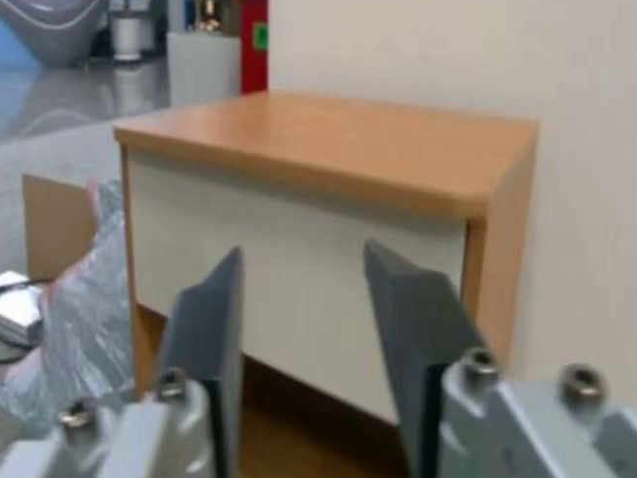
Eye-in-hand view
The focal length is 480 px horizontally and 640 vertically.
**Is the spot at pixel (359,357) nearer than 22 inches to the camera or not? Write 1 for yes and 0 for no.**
1

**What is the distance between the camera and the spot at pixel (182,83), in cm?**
Approximately 121.1 centimeters.

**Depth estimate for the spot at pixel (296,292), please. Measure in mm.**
Around 467 millimeters.

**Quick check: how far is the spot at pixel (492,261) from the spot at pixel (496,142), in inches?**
My estimate is 5.9 inches.

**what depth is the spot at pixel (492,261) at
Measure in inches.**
Estimated at 16.3 inches.

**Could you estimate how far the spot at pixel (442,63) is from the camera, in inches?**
It's 27.8 inches away.

